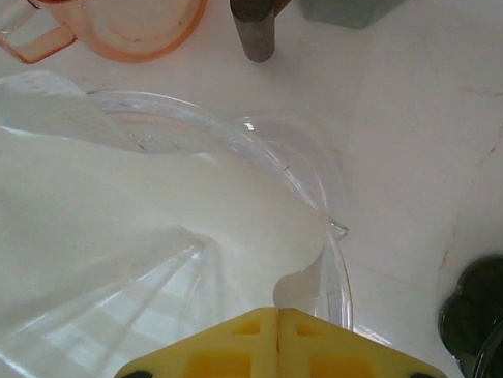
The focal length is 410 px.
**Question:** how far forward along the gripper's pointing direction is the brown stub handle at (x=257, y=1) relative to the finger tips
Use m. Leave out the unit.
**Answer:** 0.123

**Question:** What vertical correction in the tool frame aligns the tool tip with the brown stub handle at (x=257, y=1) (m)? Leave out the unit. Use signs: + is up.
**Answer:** +0.064

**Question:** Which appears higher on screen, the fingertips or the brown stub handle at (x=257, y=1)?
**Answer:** the brown stub handle at (x=257, y=1)

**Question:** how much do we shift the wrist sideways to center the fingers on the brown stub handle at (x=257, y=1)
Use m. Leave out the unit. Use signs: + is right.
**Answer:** -0.010

